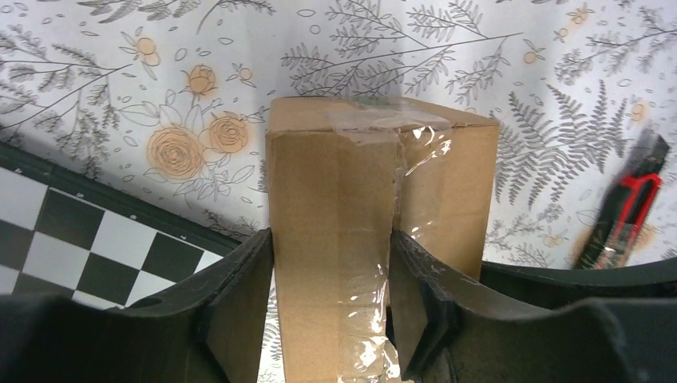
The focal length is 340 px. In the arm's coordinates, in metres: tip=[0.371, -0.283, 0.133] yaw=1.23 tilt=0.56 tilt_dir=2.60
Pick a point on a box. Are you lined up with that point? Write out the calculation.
Box: at (379, 167)
Where the gripper would land: (335, 238)
Offset right in the picture ≈ 0.015 m
Offset up in the picture ≈ 0.034 m
Picture right, in the arm's axes = (cos(yaw), sin(yaw)) = (cos(1.23), sin(1.23)) = (0.334, 0.942)
Picture up, in the arm's axes = (-sin(yaw), cos(yaw)) = (-0.942, 0.334)
Move = offset right × picture right + offset up × picture up = 0.015 × (0.334, 0.942) + 0.034 × (-0.942, 0.334) = (-0.027, 0.025) m
Target = tip + move = (0.371, -0.283) + (-0.027, 0.025) = (0.344, -0.258) m
Distance to move = √((-0.027)² + 0.025²) = 0.037 m
Lined up (within 0.02 m)? 0.037 ≥ 0.02, so no
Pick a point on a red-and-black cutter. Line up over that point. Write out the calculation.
Red-and-black cutter: at (628, 201)
Where the gripper would land: (335, 238)
Offset right in the picture ≈ 0.255 m
Offset up in the picture ≈ -0.028 m, ignoring height (the point only appears above the landing spot because of the viewpoint)
Picture right, in the arm's axes = (cos(yaw), sin(yaw)) = (cos(1.23), sin(1.23)) = (0.334, 0.942)
Picture up, in the arm's axes = (-sin(yaw), cos(yaw)) = (-0.942, 0.334)
Move = offset right × picture right + offset up × picture up = 0.255 × (0.334, 0.942) + (-0.028) × (-0.942, 0.334) = (0.112, 0.231) m
Target = tip + move = (0.371, -0.283) + (0.112, 0.231) = (0.483, -0.052) m
Distance to move = √(0.112² + 0.231²) = 0.257 m
Lined up before the move (within 0.02 m)? 0.257 ≥ 0.02, so no
